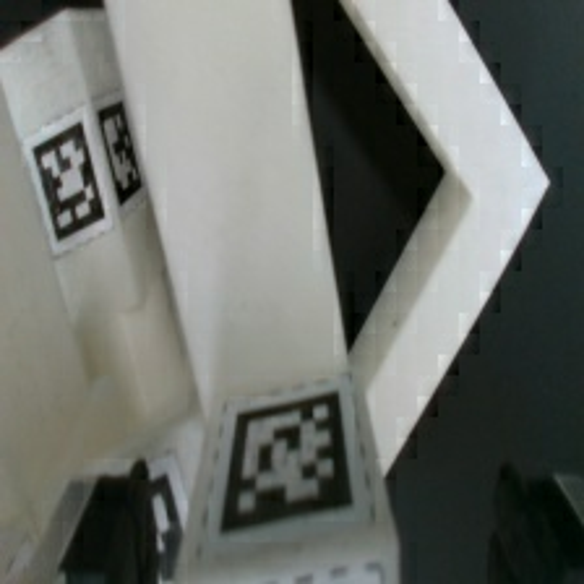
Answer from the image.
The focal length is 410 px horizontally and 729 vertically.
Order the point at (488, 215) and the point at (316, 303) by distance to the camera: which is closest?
the point at (316, 303)
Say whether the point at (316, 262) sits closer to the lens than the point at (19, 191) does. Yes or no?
yes
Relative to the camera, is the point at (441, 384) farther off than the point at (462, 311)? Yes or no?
yes
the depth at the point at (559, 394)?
7.7 inches
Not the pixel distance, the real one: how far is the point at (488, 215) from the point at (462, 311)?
0.9 inches
